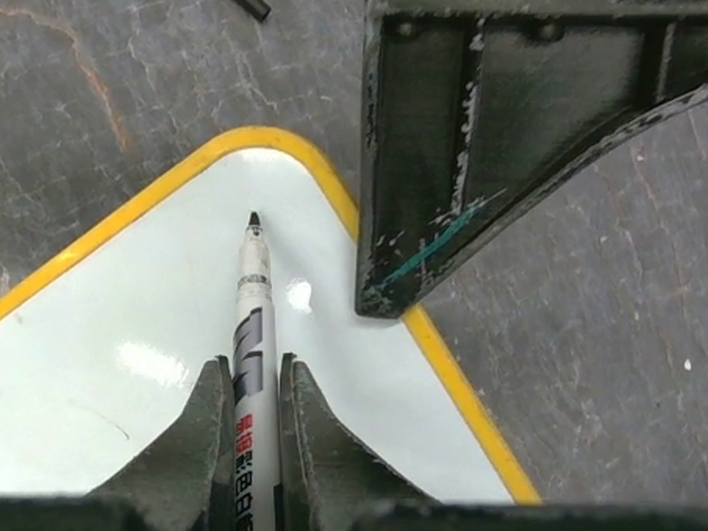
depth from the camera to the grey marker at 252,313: 151 millimetres
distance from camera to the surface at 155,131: 384 millimetres
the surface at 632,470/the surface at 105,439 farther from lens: the surface at 632,470
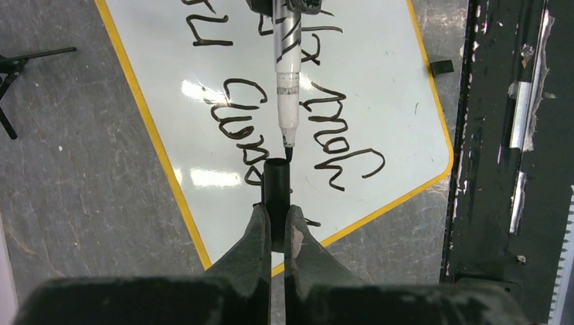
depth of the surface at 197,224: 242 millimetres
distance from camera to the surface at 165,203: 479 millimetres
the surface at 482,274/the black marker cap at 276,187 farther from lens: the surface at 482,274
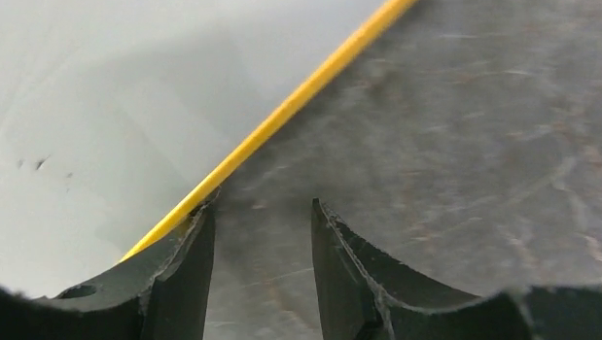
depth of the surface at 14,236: 151 millimetres
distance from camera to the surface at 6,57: 130 millimetres
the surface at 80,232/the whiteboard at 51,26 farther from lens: the surface at 80,232
